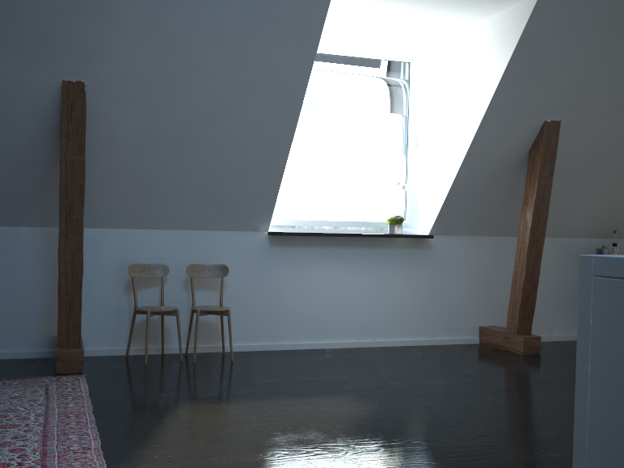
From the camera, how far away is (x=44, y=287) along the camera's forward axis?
513 cm

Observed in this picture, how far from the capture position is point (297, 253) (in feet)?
19.0

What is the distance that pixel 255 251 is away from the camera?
5680 mm

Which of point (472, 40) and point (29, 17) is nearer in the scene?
point (29, 17)

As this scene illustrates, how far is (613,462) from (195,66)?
3.66 meters

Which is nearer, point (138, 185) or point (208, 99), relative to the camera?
point (208, 99)

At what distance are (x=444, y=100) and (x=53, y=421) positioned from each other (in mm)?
4031

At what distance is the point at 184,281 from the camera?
548cm

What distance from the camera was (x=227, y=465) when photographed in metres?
2.89

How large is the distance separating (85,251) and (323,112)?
1781 centimetres

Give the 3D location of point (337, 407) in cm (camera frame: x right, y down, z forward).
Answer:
(14, 95, 391)

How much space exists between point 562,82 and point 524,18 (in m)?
0.67

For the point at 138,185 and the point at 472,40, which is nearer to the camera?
the point at 138,185

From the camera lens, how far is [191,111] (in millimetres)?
4801

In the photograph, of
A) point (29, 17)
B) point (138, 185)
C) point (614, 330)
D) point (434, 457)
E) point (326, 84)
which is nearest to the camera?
point (614, 330)

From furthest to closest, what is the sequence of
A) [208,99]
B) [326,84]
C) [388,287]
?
[326,84]
[388,287]
[208,99]

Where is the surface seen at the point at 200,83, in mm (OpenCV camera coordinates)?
(-732, -981, 4679)

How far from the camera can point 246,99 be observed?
4.84 m

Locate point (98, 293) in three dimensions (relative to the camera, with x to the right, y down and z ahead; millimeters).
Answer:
(-1590, 445, 5259)

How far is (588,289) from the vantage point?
5.59 feet

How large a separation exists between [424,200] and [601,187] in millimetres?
1543

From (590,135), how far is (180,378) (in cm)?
378

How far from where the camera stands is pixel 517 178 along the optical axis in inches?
237
